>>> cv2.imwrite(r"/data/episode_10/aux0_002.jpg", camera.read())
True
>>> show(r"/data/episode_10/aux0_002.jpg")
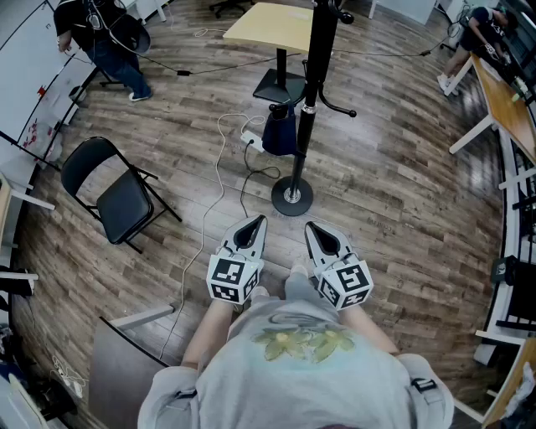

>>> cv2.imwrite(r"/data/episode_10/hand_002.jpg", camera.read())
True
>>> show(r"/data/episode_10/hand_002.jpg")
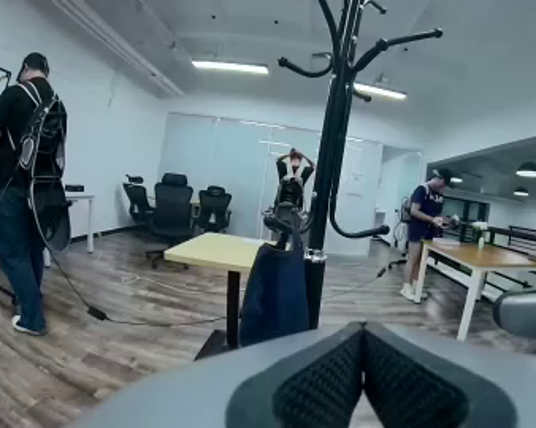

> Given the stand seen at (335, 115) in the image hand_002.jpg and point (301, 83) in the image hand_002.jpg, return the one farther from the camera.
Farther: point (301, 83) in the image hand_002.jpg
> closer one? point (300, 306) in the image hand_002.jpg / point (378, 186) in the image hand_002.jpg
Should be point (300, 306) in the image hand_002.jpg.
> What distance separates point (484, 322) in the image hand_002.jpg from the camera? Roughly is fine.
It's roughly 1.6 meters from the lens.
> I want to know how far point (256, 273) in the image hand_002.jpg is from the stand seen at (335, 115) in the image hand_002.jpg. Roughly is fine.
Around 0.3 meters, point to point.
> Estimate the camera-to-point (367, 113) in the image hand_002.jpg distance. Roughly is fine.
It's about 4.0 meters away.
